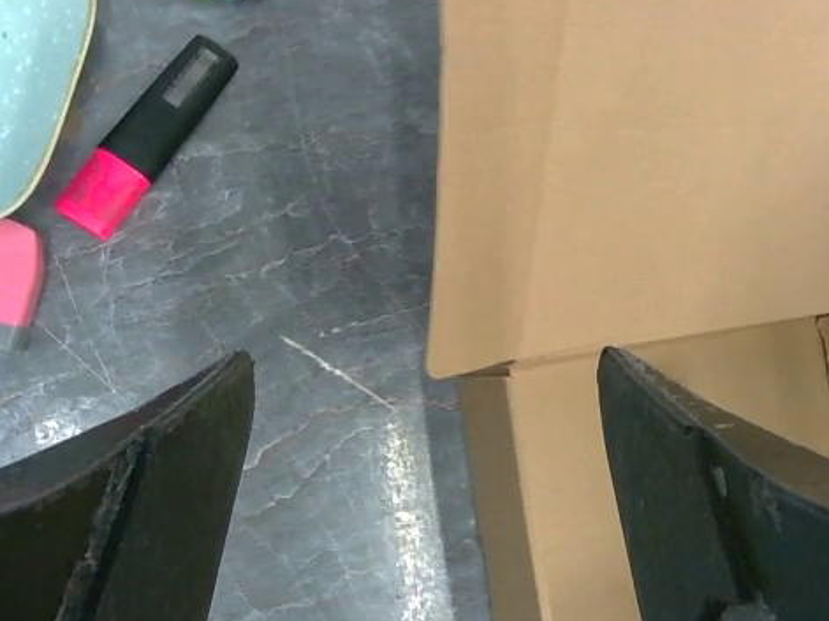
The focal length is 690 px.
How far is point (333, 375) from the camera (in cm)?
33.3
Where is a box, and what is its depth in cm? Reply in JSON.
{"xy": [713, 138], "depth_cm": 28.9}
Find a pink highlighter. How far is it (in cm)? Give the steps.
Pixel: (138, 148)
Opposite edges: (79, 224), (218, 46)
Apparent size = √((218 − 79)² + (224 − 46)²) = 226 px
True size ≈ 10.3 cm
Depth = focal length × true size / apparent size = 690 × 10.3 / 226 = 31.4 cm
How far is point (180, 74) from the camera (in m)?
0.31
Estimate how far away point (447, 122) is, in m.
0.22
